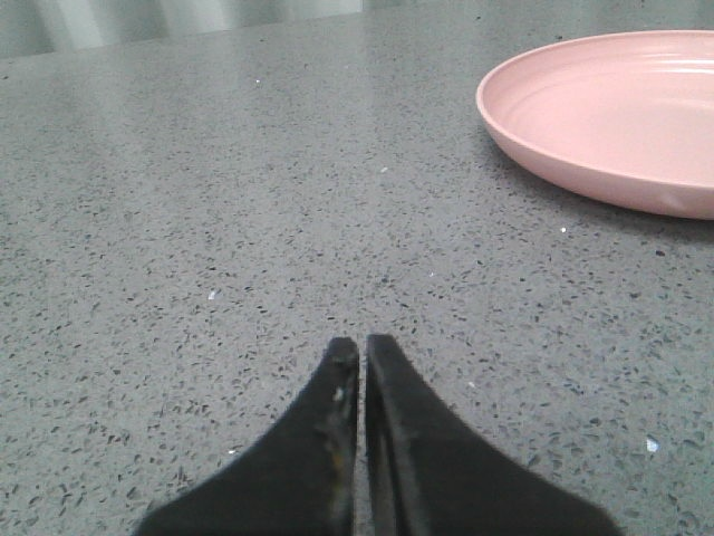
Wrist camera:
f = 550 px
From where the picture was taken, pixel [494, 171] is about 28 centimeters away.
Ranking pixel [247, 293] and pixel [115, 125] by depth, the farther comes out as pixel [115, 125].
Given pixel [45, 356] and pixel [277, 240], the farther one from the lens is pixel [277, 240].
